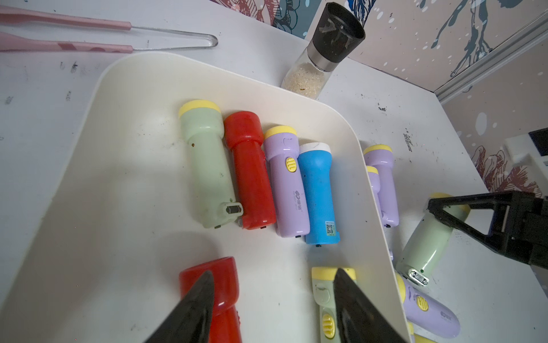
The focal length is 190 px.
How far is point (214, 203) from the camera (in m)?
0.18
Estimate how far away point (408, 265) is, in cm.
25.7
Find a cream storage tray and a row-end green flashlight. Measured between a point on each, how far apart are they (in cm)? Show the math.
Cream storage tray: at (133, 178), depth ≈ 18.7 cm
Row-end green flashlight: at (207, 166), depth ≈ 18.7 cm
Gap in the image plane ≈ 7.3 cm
Depth gap = 18.7 - 18.7 = 0.0 cm
Straight-line distance = sqrt(gap in the image plane^2 + depth gap^2) = sqrt(7.3^2 + 0.0^2) = 7.3 cm
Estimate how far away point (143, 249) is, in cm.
16.9
